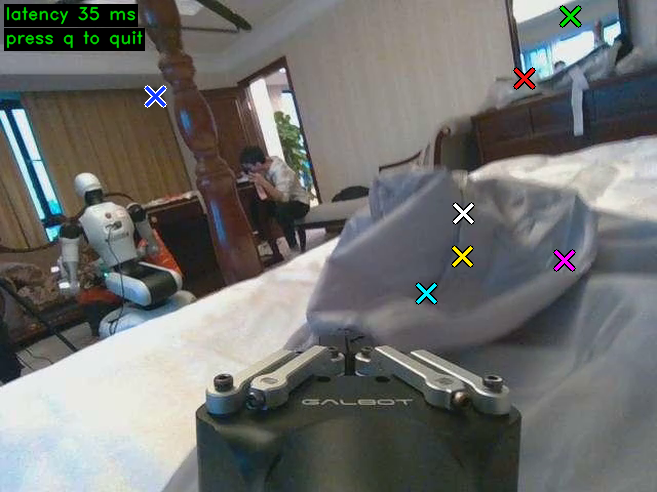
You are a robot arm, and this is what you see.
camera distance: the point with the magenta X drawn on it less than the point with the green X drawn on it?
yes

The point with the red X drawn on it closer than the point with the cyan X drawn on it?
no

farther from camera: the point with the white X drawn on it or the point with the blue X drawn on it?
the point with the blue X drawn on it

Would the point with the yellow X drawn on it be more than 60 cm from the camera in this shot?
no

